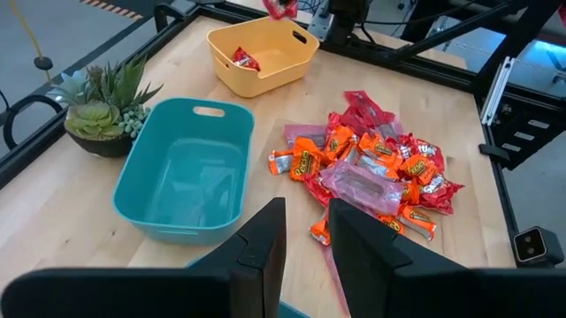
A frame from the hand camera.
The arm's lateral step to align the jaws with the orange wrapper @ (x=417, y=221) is 7.3 inches right.
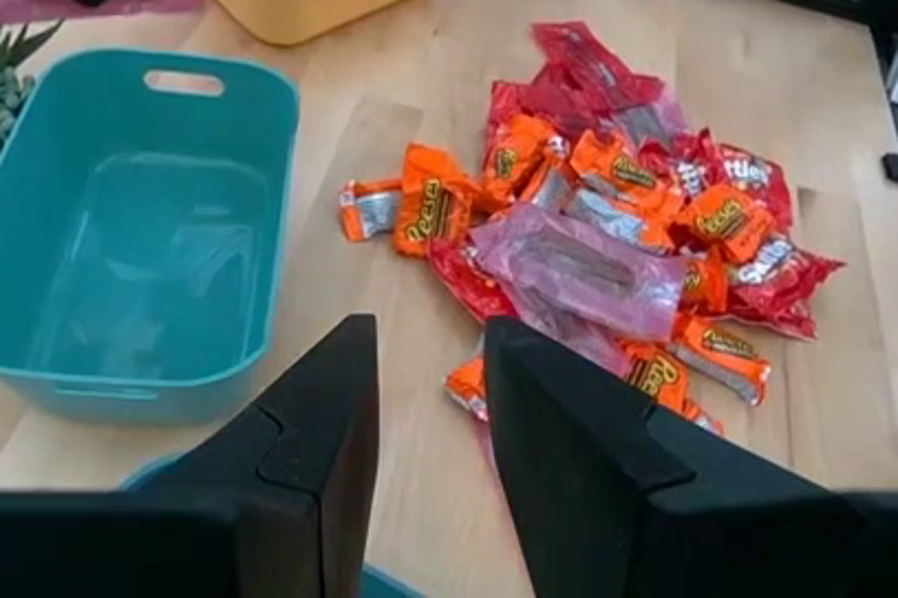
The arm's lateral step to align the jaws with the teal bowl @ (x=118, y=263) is 6.4 inches left.
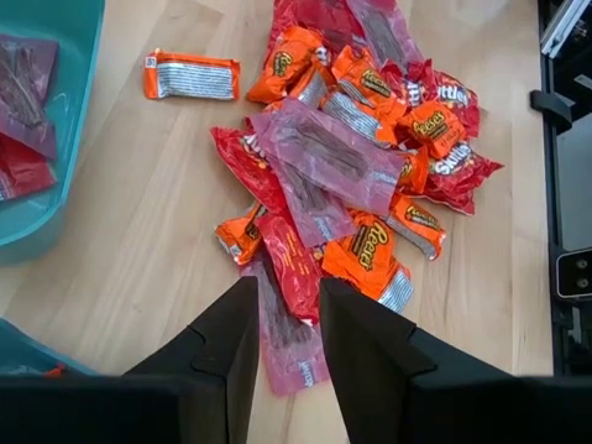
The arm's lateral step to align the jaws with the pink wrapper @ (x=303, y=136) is 0.9 inches right.
